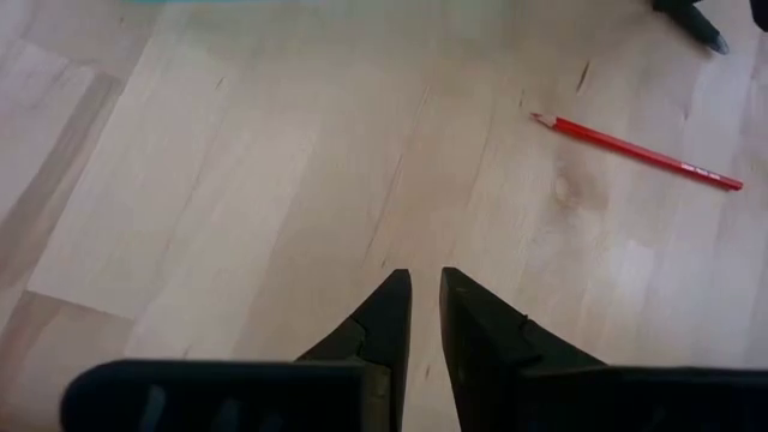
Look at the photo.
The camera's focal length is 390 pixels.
<question>How far must the end effector move forward until its tips are level with the red pencil @ (558, 124)?</question>
<answer>162 mm</answer>
<question>How far to the left or right of where the gripper is pointing is the red pencil @ (558, 124)?</question>
<answer>right: 101 mm</answer>
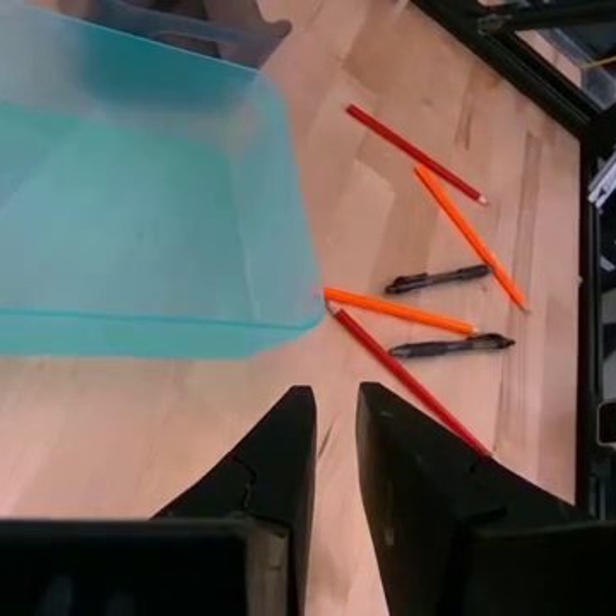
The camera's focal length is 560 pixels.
<question>How far must the end effector move forward until its tips are level with the teal bin @ (17, 194)?</question>
<answer>234 mm</answer>
<question>How far to the left or right of where the gripper is pointing is the teal bin @ (17, 194)?</question>
<answer>left: 164 mm</answer>
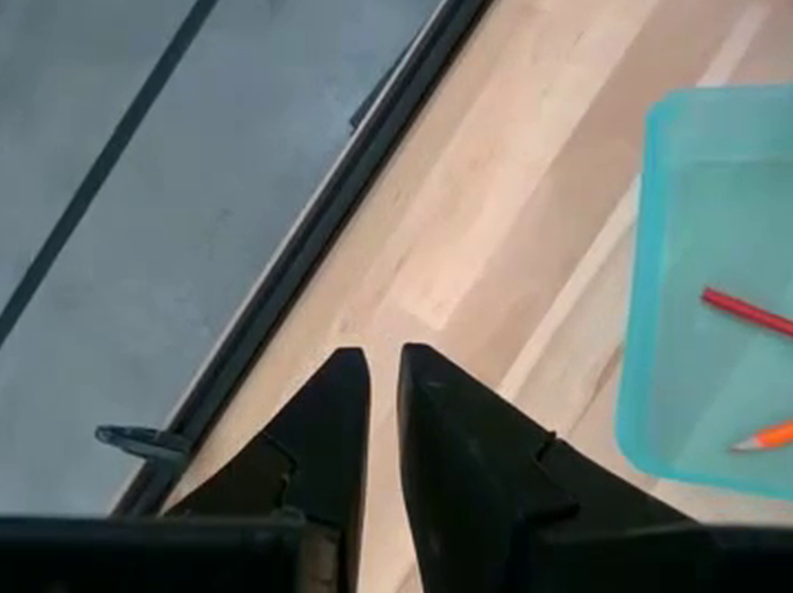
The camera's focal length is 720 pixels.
<question>How far must the end effector move forward until its tips are level with the teal tray @ (771, 226)?</question>
<answer>265 mm</answer>
<question>How far to the left or right of where the gripper is pointing is the teal tray @ (771, 226)?</question>
<answer>right: 233 mm</answer>
